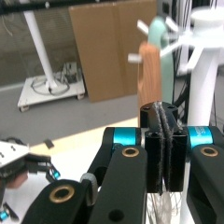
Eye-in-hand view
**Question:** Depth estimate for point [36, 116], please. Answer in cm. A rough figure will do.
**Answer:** 205 cm

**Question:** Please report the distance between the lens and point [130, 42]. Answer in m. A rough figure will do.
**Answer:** 1.84 m

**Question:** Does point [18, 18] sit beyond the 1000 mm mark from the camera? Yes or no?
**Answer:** yes

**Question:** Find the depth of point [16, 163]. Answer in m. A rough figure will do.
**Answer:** 0.43 m

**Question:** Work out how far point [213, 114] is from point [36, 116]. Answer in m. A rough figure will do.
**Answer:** 1.65 m

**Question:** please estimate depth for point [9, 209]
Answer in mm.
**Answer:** 411 mm

